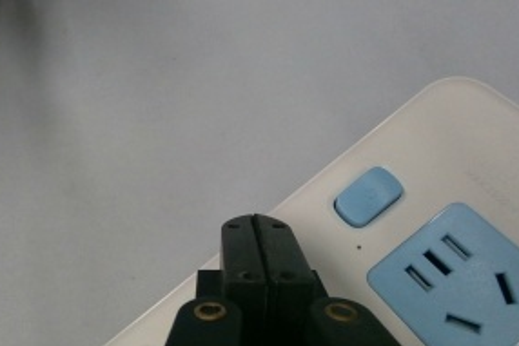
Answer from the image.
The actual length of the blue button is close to 0.7in.
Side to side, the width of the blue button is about 0.5in.
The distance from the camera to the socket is 3.9in.
